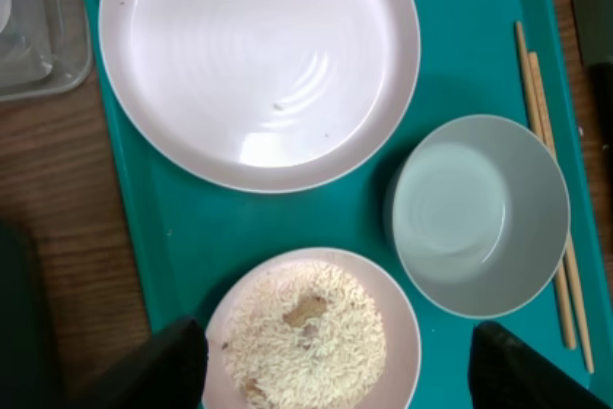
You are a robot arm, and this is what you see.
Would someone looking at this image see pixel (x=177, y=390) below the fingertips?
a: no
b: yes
b
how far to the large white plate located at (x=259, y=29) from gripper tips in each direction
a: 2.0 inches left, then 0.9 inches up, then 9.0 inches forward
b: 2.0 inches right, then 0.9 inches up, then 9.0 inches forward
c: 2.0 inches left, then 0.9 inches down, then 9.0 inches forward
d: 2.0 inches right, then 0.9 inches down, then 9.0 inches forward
a
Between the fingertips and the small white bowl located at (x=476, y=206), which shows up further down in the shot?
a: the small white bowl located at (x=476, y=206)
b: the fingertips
b
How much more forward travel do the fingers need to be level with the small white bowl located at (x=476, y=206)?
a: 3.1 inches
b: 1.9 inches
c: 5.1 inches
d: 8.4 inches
d
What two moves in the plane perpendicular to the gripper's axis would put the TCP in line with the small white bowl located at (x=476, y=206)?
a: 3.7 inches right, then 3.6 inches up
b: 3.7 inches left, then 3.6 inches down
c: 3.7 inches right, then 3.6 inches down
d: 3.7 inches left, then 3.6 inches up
c
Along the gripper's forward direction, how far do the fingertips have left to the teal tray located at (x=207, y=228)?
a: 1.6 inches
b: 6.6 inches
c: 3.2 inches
b
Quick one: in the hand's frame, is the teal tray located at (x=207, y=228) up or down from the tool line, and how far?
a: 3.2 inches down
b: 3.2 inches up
a
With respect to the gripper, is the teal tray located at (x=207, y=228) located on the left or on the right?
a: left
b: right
a
